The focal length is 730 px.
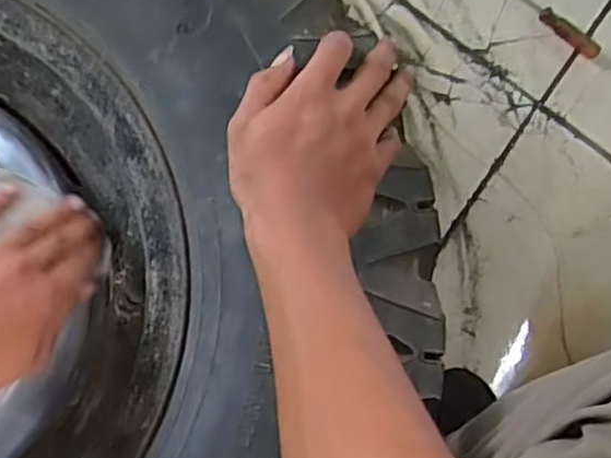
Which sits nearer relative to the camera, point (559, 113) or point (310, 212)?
point (310, 212)

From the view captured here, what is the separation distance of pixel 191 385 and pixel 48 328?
0.10 m

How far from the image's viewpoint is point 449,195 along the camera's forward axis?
70.5cm

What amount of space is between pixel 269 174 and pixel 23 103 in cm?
21.5

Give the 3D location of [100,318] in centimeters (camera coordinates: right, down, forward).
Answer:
(-14.6, 6.3, 50.3)

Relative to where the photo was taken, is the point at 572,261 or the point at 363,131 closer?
the point at 363,131

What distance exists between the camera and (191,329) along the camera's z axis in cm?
45.9

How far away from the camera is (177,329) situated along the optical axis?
1.521 ft

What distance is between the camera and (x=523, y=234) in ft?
2.31

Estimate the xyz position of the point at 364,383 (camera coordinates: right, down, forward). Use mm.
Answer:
(25, 65, 304)

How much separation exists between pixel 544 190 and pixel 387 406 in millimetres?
480

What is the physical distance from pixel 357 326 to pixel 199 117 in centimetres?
20.0

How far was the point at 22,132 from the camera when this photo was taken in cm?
49.4

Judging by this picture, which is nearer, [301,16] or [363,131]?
[363,131]

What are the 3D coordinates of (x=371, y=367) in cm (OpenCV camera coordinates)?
(2.8, 6.0, 31.3)

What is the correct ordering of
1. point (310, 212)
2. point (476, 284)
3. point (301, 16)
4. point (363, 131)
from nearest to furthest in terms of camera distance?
1. point (310, 212)
2. point (363, 131)
3. point (301, 16)
4. point (476, 284)

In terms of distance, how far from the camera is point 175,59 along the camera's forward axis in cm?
47.0

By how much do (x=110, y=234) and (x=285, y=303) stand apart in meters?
0.21

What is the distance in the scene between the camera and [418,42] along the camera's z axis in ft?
2.34

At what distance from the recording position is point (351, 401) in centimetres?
29.6

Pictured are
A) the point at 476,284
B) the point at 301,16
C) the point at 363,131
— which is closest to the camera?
the point at 363,131

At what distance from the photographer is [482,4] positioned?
0.74 meters

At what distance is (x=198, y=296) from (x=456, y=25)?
0.42 metres
